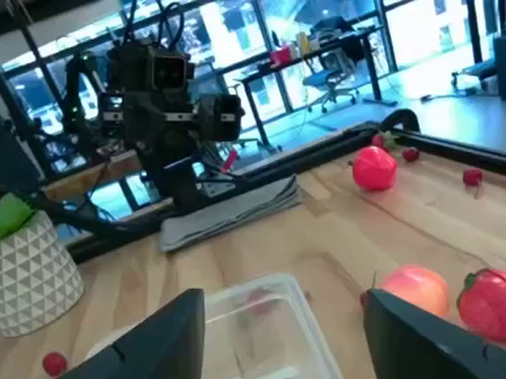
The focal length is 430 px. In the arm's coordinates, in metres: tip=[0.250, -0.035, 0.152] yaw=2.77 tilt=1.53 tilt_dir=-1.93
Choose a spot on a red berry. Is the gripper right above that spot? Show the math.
Red berry: pixel (54, 362)
Going straight down, the gripper lands: below the image
Offset right in the image ≈ -0.283 m
Offset up in the image ≈ 0.260 m
Image right, in the arm's axes = (cos(yaw), sin(yaw)) = (cos(2.77), sin(2.77)) = (-0.932, 0.363)
Image up, in the arm's axes = (-sin(yaw), cos(yaw)) = (-0.363, -0.932)
Move = offset right × image right + offset up × image up = -0.283 × (-0.932, 0.363) + 0.260 × (-0.363, -0.932) = (0.169, -0.345) m
Target = tip + move = (0.250, -0.035) + (0.169, -0.345) = (0.419, -0.380) m
Distance to move = √(0.169² + (-0.345)²) = 0.384 m
Lined up (within 0.02 m)? 0.384 ≥ 0.02, so no
